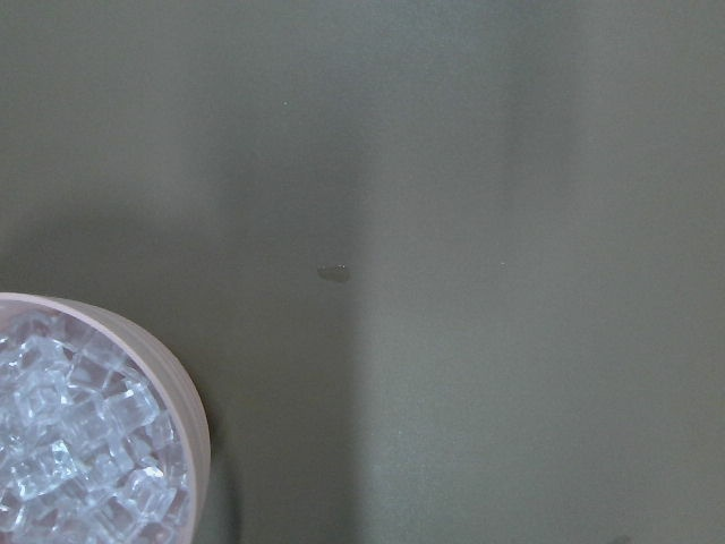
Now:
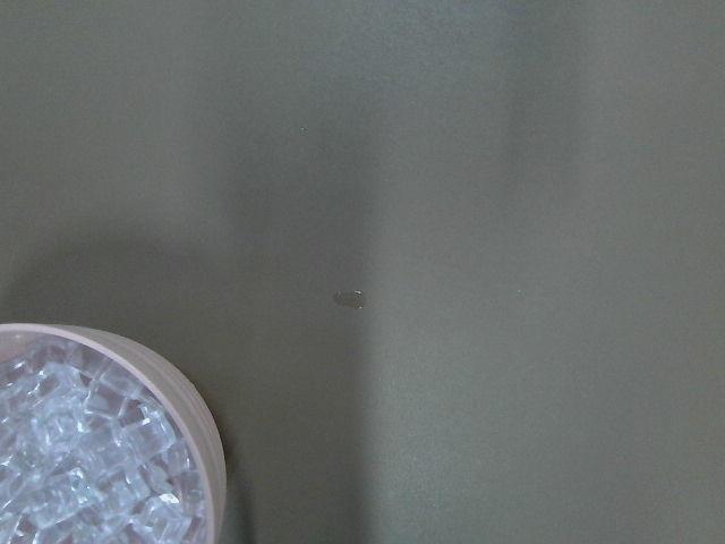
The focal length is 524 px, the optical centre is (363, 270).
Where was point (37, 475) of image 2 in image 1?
[20, 448]
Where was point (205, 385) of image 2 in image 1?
[190, 362]
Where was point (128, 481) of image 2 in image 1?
[112, 453]
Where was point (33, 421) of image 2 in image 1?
[16, 394]
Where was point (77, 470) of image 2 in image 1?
[60, 443]
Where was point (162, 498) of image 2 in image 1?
[146, 471]
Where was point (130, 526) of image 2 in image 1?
[114, 499]
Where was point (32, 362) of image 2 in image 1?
[15, 336]
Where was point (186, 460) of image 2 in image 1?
[169, 432]
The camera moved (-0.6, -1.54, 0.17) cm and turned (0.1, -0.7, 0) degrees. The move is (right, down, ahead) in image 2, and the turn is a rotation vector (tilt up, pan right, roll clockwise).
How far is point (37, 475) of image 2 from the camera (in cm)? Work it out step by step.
In image 1: (20, 448)
Lens distortion: small
With the camera's turn undone = (20, 448) rotated by (-0.1, 0.7, 0) degrees = (29, 448)
Parallax in y = 448 - 475 = -27 px
Pixels from centre = 448 - 270 = 178 px
Depth = (focal length * move down - pixels from centre * move ahead) / parallax = (524 * (-1.54) - 178 * 0.17) / (-27) = (-806.96 - 30.26) / (-27) = -837.22 / (-27) = 31.0 cm
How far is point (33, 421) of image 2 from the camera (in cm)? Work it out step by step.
In image 1: (16, 394)
Lens distortion: small
With the camera's turn undone = (16, 394) rotated by (-0.1, 0.7, 0) degrees = (25, 394)
Parallax in y = 394 - 421 = -27 px
Pixels from centre = 394 - 270 = 124 px
Depth = (focal length * move down - pixels from centre * move ahead) / parallax = (524 * (-1.54) - 124 * 0.17) / (-27) = (-806.96 - 21.08) / (-27) = -828.04 / (-27) = 30.7 cm
